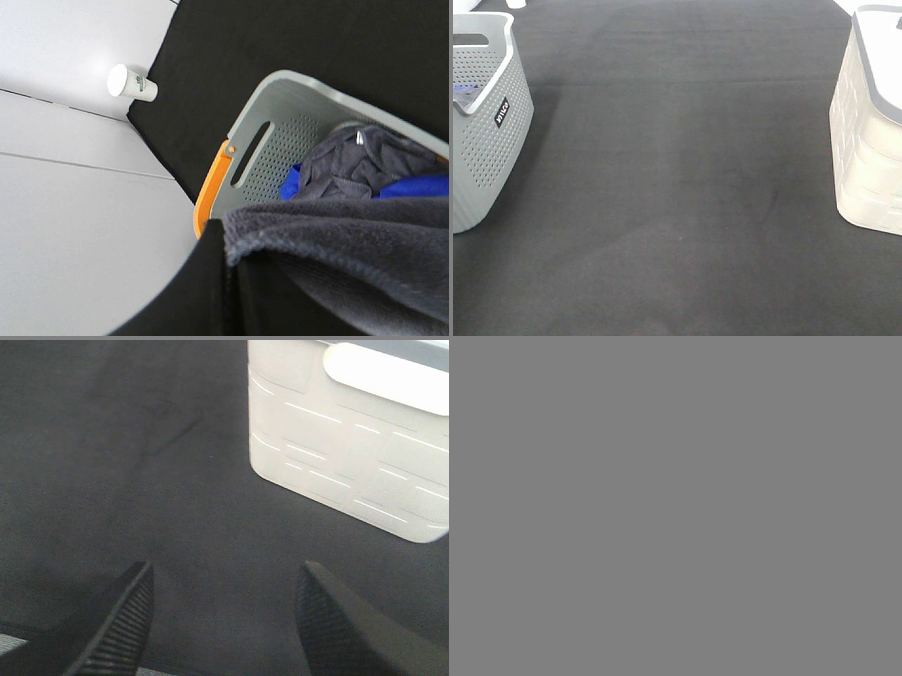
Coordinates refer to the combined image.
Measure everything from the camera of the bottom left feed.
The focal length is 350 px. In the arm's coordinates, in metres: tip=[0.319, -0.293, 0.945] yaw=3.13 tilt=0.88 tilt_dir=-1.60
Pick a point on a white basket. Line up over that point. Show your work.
White basket: at (336, 438)
Spot straight below the gripper: (213, 653)
Gap right in the image ≈ 0.095 m
Gap up in the image ≈ 0.147 m
Image right, in the arm's axes = (cos(yaw), sin(yaw)) = (cos(3.13), sin(3.13)) = (-1.000, 0.012)
Image up, in the arm's axes = (-sin(yaw), cos(yaw)) = (-0.012, -1.000)
Move = gap right * image right + gap up * image up = 0.095 * (-1.000, 0.012) + 0.147 * (-0.012, -1.000) = (-0.097, -0.146) m
New position = tip + move = (0.319, -0.293) + (-0.097, -0.146) = (0.222, -0.439) m
Length of the move = sqrt((-0.097)^2 + (-0.146)^2) = 0.175 m
Lined up already (within 0.02 m)? 0.175 >= 0.02, so no
